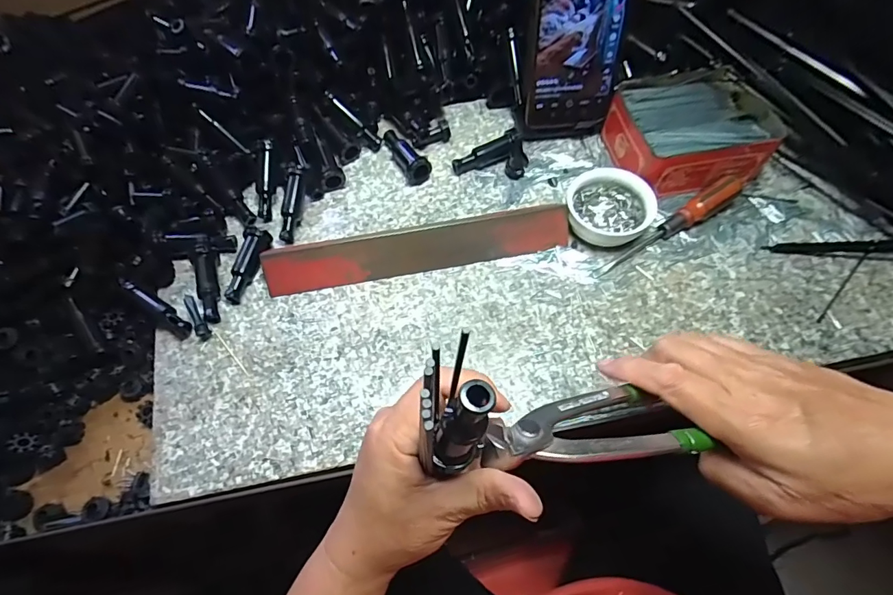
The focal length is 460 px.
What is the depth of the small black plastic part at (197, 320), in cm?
37.5
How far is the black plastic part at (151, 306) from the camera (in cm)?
37.6
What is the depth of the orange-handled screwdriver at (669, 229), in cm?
38.9
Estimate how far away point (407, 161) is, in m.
0.43
